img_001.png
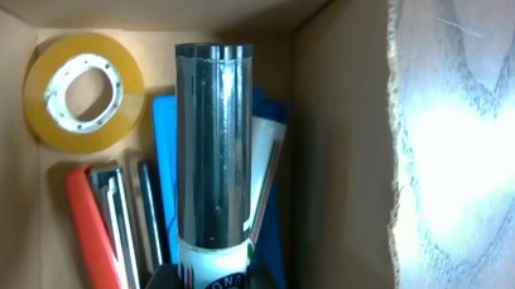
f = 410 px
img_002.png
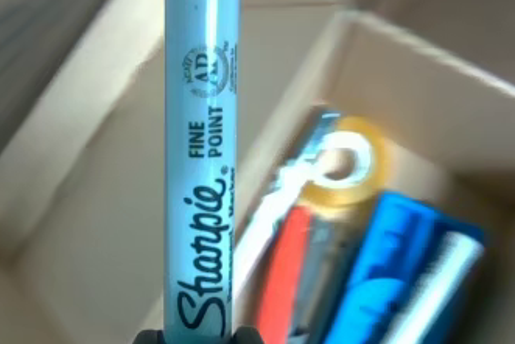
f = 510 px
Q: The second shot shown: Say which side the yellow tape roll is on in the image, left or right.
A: right
